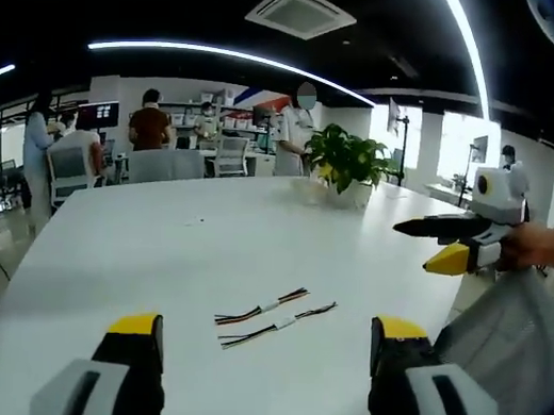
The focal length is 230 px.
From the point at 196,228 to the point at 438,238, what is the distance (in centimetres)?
52.4

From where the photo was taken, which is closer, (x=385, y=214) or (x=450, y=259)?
(x=450, y=259)

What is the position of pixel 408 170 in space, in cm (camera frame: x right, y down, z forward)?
(335.8, -95.2, 498.8)

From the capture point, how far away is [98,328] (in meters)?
0.191

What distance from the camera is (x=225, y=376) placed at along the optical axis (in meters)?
0.184

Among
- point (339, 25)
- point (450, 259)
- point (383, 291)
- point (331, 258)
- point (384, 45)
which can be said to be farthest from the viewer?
point (384, 45)

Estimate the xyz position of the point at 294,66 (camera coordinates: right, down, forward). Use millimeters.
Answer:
(448, -3473, 4744)

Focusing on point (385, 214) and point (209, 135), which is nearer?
point (385, 214)

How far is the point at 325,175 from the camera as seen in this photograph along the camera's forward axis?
0.842 meters

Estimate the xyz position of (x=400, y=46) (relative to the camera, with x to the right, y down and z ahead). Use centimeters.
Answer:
(219.4, -287.1, 276.2)

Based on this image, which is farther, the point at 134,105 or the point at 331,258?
the point at 134,105

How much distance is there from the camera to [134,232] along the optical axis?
0.473 m

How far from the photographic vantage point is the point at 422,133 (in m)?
4.686

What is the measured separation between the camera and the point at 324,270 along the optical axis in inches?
16.67

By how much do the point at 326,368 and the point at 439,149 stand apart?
5.926 metres

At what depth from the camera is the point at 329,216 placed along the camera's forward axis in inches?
30.04

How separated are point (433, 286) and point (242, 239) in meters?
0.448

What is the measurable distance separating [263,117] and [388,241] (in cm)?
502.5

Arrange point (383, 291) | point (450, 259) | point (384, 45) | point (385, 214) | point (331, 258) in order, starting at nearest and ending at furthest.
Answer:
point (450, 259), point (383, 291), point (331, 258), point (385, 214), point (384, 45)

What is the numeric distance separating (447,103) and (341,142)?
5583mm

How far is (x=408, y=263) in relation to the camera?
18.53 inches

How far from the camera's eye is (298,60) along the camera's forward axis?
4.367 metres

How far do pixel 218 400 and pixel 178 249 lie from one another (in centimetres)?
33.6
